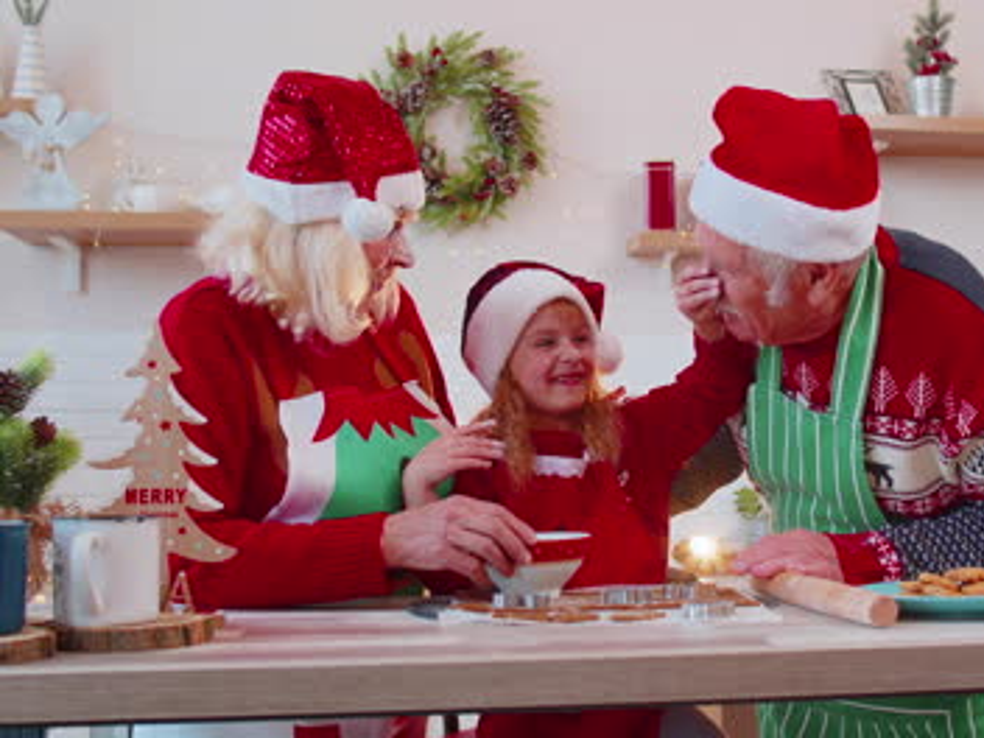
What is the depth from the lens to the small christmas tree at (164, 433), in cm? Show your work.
Opposite edges: (155, 325), (211, 563)
Physical size across the view ≈ 23.3 cm
Apparent size = sqrt((211 - 155)^2 + (563 - 325)^2) = 244 px
Focal length ≈ 1420 px
Depth = focal length * physical size / apparent size = 1420 * 23.3 / 244 = 135.6 cm
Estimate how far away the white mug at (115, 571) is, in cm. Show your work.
Opposite edges: (52, 571), (165, 571)
Physical size across the view ≈ 9.3 cm
Apparent size = 165 - 52 = 113 px
Depth = focal length * physical size / apparent size = 1420 * 9.3 / 113 = 116.9 cm
